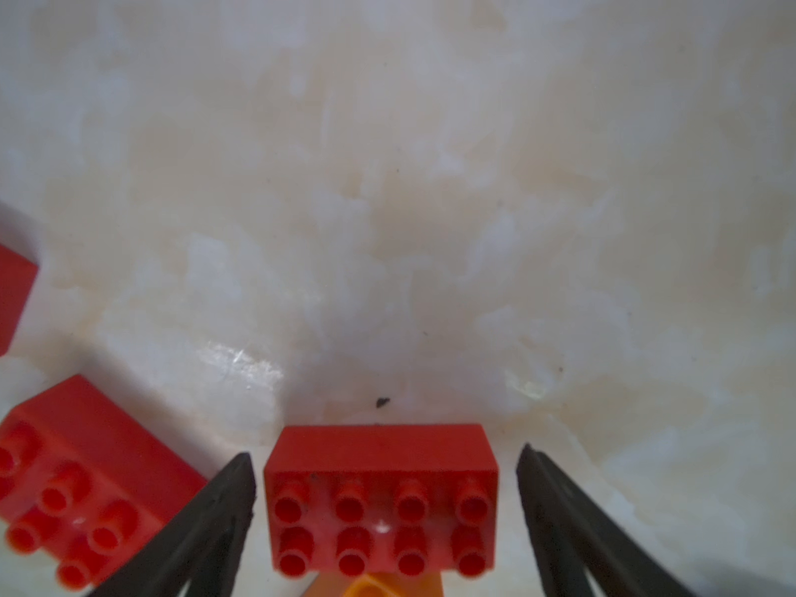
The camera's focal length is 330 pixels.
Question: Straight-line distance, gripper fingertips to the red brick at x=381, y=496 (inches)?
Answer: 0.3 inches.

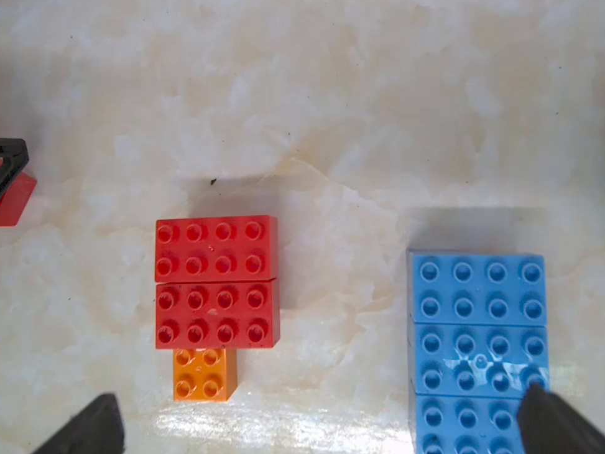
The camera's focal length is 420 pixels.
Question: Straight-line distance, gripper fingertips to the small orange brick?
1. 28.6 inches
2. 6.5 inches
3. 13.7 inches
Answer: 2

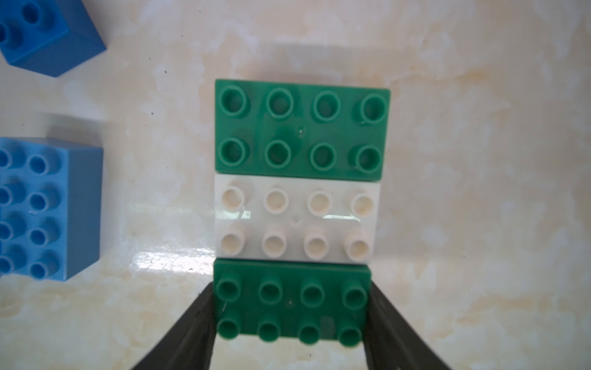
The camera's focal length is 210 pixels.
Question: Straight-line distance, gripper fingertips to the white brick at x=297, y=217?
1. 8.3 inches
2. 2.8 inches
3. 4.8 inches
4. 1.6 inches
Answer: 4

